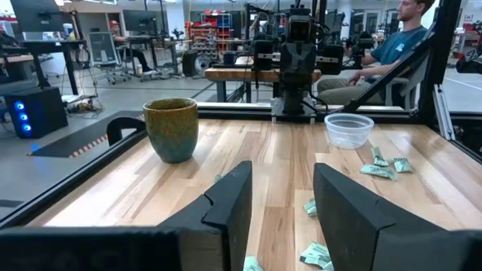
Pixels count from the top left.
**If a person looks straight into the lens, is the green sachet at <370, 169> on their left side relative to the brown opaque cup? Return JSON.**
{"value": "yes"}

**Numbering them 1 and 2 from the right in this photo, which gets number 1, the green sachet at <370, 169> or the brown opaque cup? Return JSON.**
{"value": "the green sachet"}

**With y growing downward, would a filter keeping objects whose y is greater than the y of the brown opaque cup keep the green sachet at <370, 169>? Return JSON.**
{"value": "yes"}

